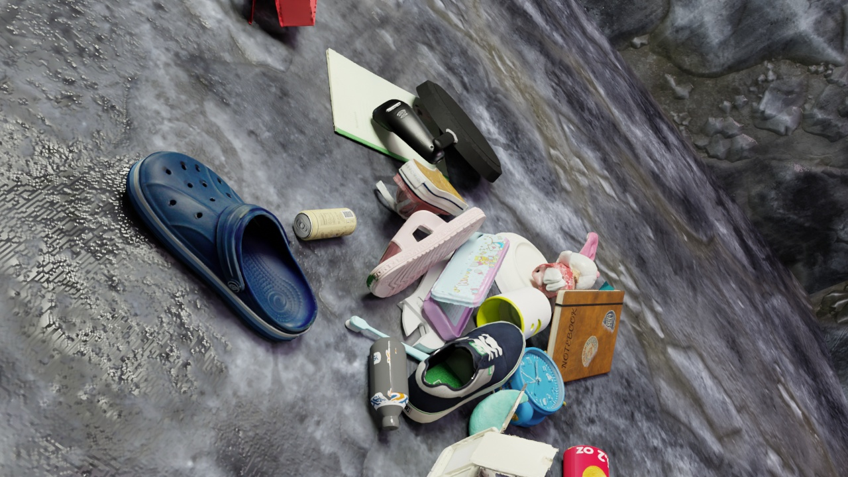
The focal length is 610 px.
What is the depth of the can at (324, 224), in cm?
79.7
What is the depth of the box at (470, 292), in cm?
91.6
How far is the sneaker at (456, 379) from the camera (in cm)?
81.2
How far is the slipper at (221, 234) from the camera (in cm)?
65.7
